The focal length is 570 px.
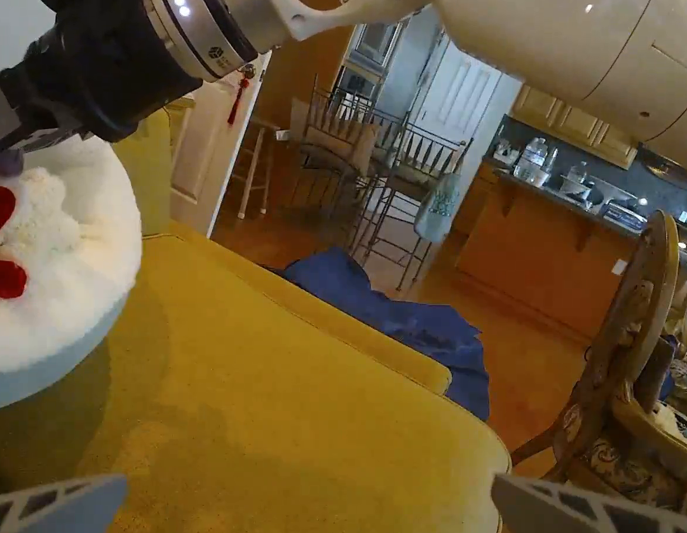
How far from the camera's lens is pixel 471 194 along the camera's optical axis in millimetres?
4784

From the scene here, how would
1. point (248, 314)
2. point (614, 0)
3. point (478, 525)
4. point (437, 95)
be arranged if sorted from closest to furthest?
point (614, 0) < point (478, 525) < point (248, 314) < point (437, 95)

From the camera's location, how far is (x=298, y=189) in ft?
13.800

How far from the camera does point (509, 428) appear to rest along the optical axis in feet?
8.223

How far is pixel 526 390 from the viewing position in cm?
300.3

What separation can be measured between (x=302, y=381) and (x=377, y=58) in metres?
3.922

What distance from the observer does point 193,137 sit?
9.002ft

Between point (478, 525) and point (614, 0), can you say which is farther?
point (478, 525)

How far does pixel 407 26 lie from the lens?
441.3cm

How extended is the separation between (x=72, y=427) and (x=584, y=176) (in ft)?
14.612

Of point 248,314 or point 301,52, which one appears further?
point 301,52

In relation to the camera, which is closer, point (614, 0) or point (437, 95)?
point (614, 0)

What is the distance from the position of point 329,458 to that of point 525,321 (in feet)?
12.846

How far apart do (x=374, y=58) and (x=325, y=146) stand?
112.6 cm

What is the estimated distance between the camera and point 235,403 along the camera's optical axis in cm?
57.8

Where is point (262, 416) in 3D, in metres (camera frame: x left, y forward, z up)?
(0.082, 0.579, -0.154)

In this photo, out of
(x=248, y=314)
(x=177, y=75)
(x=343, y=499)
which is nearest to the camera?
(x=177, y=75)

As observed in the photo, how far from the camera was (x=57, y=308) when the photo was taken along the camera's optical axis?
395 mm

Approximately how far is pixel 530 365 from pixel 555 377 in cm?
17.0

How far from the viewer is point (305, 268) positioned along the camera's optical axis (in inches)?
117.61

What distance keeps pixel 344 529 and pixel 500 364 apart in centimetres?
288.0

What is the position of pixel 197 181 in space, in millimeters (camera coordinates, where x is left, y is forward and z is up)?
(705, 2779, 430)

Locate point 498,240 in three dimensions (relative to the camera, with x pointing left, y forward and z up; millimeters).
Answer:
(-1171, 4312, 208)
